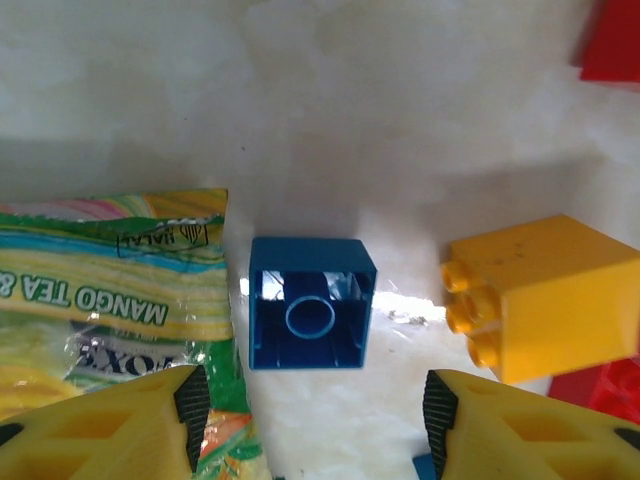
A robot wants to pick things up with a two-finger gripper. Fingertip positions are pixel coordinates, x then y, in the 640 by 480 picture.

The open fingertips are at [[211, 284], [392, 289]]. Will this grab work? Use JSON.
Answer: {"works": true}

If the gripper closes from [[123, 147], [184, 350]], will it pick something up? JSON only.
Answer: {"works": false, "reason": "misses"}

